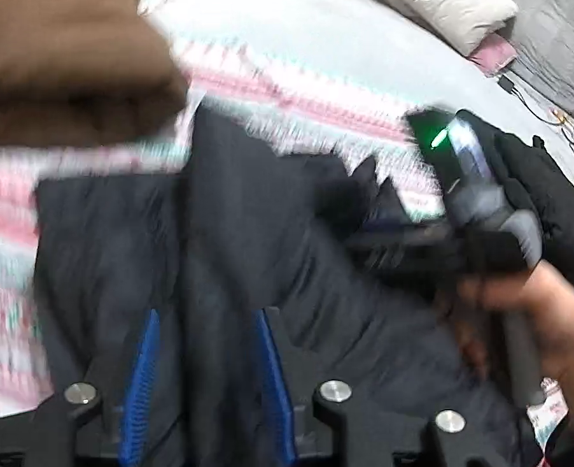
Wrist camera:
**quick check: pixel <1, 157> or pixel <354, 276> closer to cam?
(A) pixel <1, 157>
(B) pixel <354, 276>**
B

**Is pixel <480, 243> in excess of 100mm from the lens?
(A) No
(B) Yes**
B

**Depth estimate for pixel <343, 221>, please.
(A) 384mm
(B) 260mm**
B

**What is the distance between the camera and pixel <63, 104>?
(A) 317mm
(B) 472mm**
A

